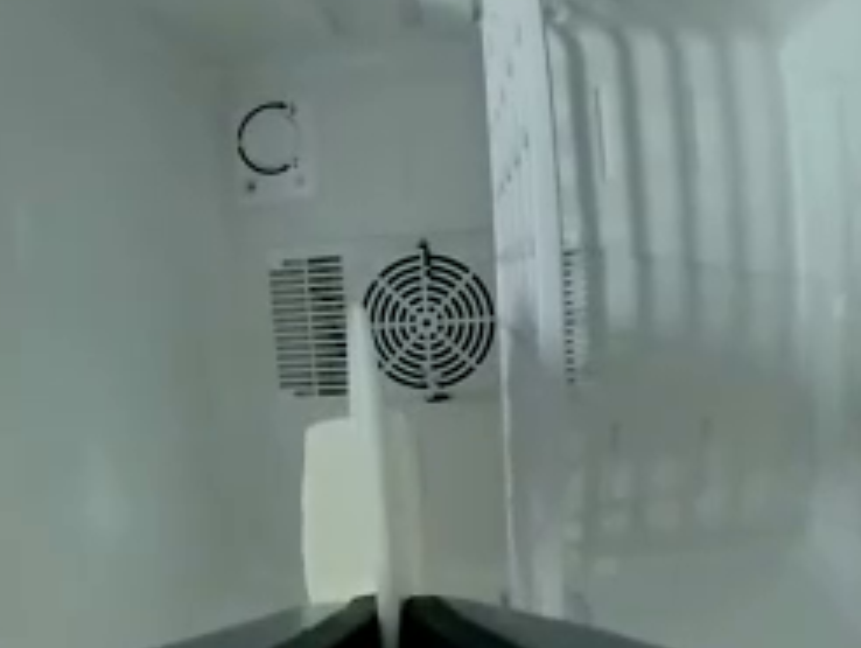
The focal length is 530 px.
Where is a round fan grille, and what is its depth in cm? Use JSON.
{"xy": [421, 320], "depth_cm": 34.1}
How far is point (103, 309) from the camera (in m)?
0.249
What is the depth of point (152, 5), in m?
0.258
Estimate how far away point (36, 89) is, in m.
0.204
